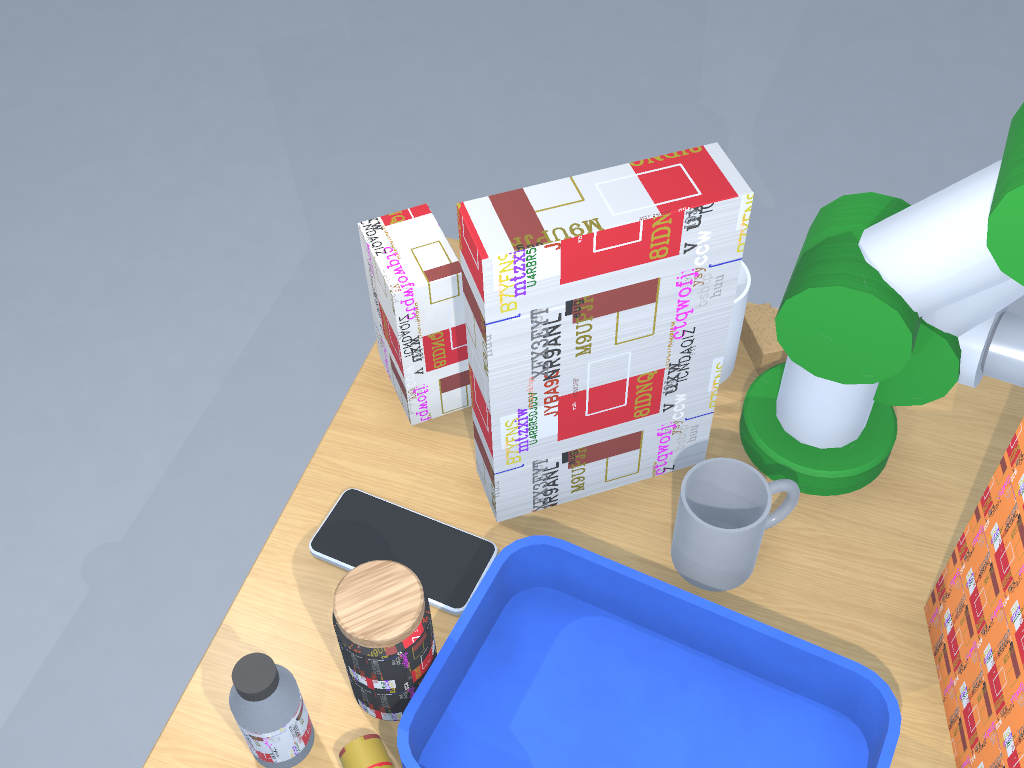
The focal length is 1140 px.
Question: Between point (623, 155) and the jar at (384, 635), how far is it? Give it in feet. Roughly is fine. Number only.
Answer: 6

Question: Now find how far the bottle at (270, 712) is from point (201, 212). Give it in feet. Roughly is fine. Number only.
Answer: 5

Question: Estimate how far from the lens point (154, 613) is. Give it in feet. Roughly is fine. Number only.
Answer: 5

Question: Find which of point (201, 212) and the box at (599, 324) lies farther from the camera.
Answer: point (201, 212)

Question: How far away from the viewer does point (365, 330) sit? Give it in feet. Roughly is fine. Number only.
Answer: 7

